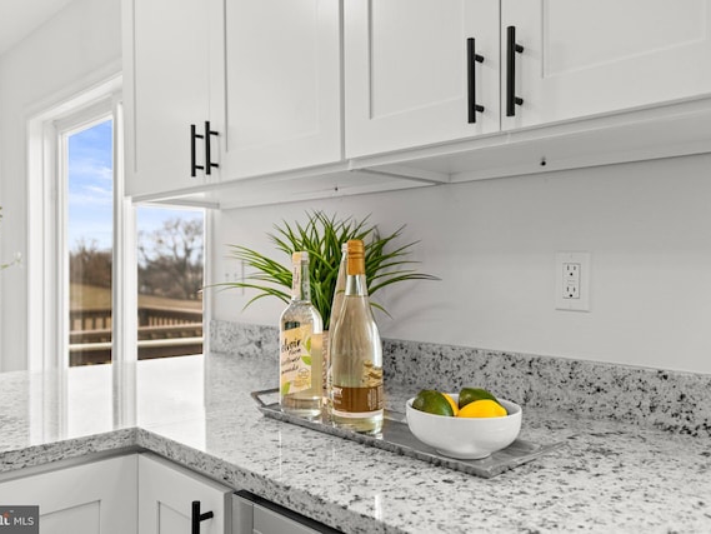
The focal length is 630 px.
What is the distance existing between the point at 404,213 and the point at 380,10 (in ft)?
1.88

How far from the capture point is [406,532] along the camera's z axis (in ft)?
2.44

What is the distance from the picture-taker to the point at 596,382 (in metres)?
1.26

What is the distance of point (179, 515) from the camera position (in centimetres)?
112

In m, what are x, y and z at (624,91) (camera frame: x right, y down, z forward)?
(0.37, -0.24, 0.88)

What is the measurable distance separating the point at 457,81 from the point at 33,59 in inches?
123

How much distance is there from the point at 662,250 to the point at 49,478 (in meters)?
1.19

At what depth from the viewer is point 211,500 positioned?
1.03m

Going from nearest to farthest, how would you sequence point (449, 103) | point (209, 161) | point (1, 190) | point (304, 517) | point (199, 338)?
point (304, 517)
point (449, 103)
point (209, 161)
point (199, 338)
point (1, 190)

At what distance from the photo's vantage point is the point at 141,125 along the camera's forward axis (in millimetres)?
1866

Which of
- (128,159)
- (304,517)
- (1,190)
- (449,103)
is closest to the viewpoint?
(304,517)

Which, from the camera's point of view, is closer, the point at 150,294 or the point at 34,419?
the point at 34,419

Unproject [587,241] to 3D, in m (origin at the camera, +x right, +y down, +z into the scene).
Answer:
(0.47, -0.05, 1.30)

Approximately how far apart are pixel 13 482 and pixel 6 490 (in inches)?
0.6

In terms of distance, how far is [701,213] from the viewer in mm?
1140

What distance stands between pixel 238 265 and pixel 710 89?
1.70 m

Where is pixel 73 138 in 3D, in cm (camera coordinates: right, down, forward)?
(-152, -69, 341)

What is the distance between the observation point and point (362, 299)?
1.17 meters

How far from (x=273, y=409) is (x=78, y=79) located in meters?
2.31

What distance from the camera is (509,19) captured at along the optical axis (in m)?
0.99

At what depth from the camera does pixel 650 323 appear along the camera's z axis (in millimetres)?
1205

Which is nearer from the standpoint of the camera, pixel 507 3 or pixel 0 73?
pixel 507 3

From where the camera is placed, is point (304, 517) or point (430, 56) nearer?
point (304, 517)
